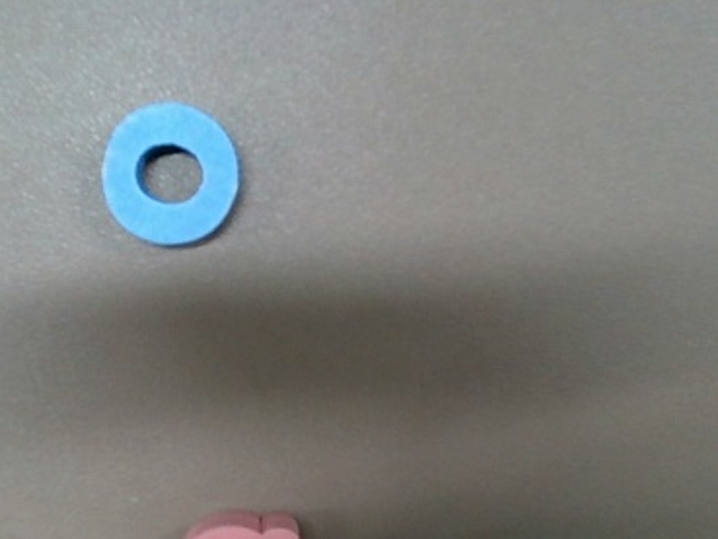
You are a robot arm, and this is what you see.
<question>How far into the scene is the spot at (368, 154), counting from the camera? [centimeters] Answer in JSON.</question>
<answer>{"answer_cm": 14.7}</answer>
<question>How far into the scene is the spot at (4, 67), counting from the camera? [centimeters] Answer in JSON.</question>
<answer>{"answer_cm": 13.6}</answer>
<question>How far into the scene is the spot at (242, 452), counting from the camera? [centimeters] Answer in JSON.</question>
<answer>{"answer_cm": 14.7}</answer>
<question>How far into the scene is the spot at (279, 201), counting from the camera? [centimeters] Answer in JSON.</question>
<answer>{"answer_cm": 14.5}</answer>
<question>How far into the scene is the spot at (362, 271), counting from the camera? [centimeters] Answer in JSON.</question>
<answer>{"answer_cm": 14.8}</answer>
